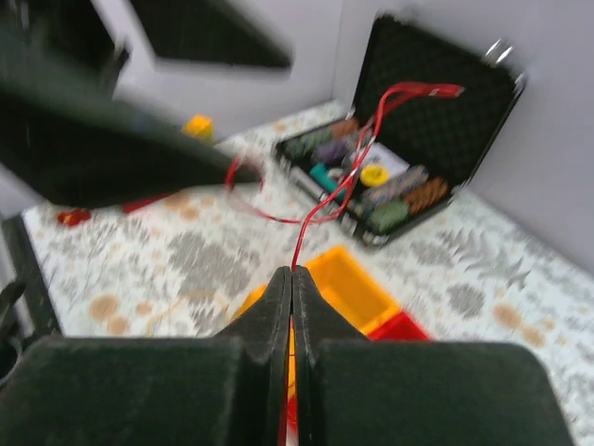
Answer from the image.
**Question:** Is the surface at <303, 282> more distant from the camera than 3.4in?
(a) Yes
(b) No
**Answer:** (a) Yes

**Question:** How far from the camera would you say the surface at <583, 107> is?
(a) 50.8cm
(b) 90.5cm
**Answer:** (a) 50.8cm

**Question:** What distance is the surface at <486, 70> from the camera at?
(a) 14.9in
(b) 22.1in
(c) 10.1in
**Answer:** (b) 22.1in

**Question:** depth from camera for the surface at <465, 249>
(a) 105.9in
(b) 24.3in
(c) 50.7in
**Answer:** (b) 24.3in

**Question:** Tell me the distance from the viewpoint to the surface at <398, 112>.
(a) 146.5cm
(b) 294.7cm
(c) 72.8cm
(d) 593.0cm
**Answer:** (c) 72.8cm

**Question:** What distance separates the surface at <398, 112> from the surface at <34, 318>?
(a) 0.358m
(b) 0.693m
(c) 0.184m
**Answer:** (b) 0.693m

